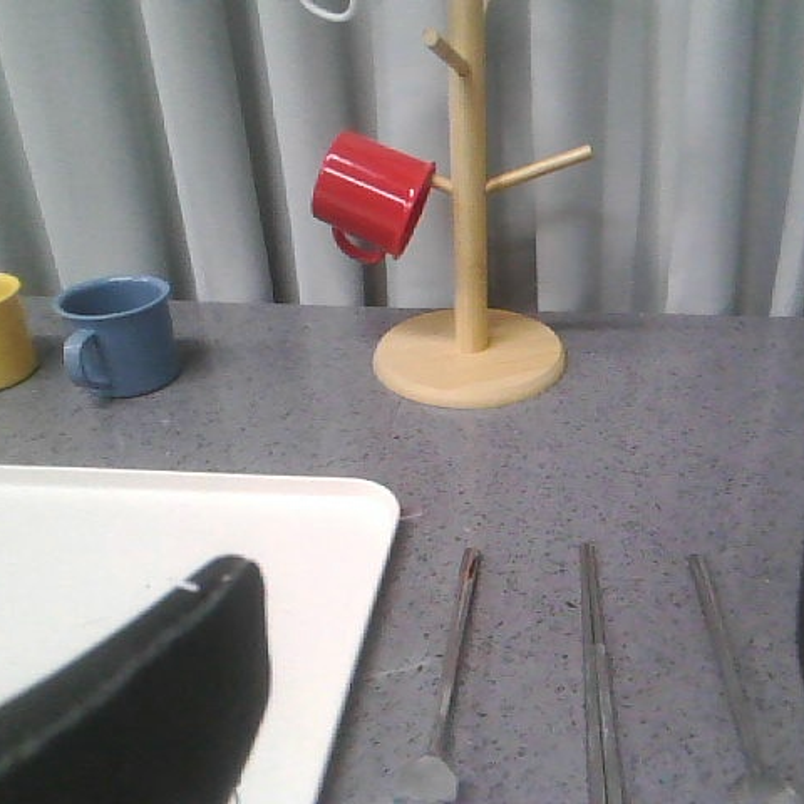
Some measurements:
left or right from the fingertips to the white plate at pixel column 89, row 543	Left
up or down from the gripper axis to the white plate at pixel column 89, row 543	Down
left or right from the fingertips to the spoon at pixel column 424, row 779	Left
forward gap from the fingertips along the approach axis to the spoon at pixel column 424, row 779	16.1 centimetres
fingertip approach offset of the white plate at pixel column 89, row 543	29.6 centimetres
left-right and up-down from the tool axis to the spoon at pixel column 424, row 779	4.4 centimetres to the left, 19.8 centimetres down
